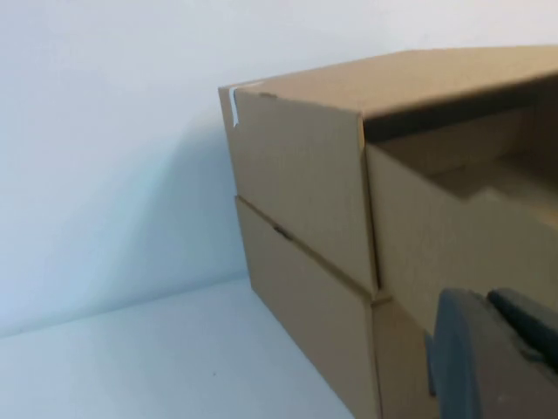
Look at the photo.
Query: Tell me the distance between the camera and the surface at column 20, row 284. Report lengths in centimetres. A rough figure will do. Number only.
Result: 73
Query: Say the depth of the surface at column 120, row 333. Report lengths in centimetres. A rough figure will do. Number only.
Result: 72
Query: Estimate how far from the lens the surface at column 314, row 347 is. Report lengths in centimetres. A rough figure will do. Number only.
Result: 55
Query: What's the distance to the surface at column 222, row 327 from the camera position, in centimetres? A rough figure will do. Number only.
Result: 68
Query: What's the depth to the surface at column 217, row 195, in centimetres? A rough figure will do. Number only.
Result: 75
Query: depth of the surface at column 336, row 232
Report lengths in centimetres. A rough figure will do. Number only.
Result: 43
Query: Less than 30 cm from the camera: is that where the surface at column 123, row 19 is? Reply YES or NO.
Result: NO
